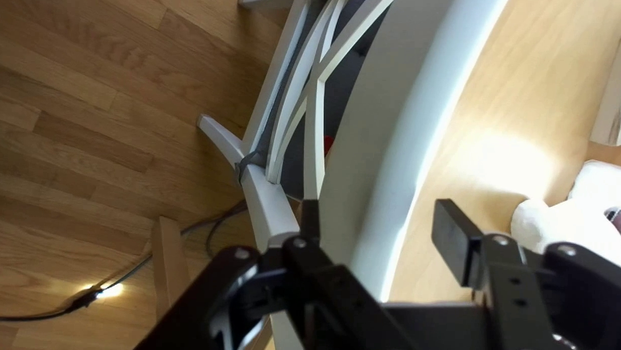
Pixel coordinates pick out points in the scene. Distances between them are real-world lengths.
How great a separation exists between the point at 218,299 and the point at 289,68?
56.9 cm

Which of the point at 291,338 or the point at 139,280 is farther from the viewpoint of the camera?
the point at 139,280

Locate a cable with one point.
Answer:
[47,315]

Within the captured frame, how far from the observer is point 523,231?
46.1 cm

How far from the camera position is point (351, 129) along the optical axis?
0.220 metres

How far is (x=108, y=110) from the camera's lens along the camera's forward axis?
92.4cm

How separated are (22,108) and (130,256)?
0.462 m

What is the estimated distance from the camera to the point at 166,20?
915mm

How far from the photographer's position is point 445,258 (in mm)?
152

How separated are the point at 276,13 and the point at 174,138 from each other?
0.443 metres

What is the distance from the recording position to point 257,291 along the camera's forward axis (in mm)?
114

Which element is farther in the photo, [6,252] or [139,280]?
[139,280]

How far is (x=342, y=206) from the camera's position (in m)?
0.206

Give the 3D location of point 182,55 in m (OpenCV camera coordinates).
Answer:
(-0.330, -0.306, 0.954)

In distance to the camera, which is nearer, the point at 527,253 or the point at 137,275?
the point at 527,253

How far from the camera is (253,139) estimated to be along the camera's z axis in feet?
2.187

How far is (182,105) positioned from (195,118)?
0.153ft

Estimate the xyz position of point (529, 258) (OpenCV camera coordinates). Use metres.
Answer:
(0.072, 0.027, 0.121)
